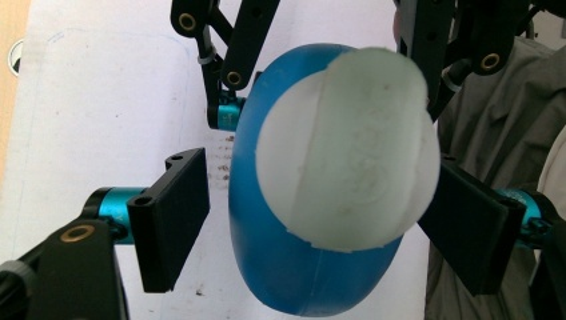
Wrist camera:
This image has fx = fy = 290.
- Depth of the bottle located at (280, 266) from the viewer?
Options: 8 millimetres | 82 millimetres | 38 millimetres | 17 millimetres
- 82 millimetres
- How far is it from the bottle located at (280, 266) over to the spot at (42, 83)?
Options: 775 millimetres | 409 millimetres
- 409 millimetres
- Camera-wise, the spot at (151, 63) or the spot at (506, 199), which is closer?
Options: the spot at (506, 199) | the spot at (151, 63)
- the spot at (506, 199)
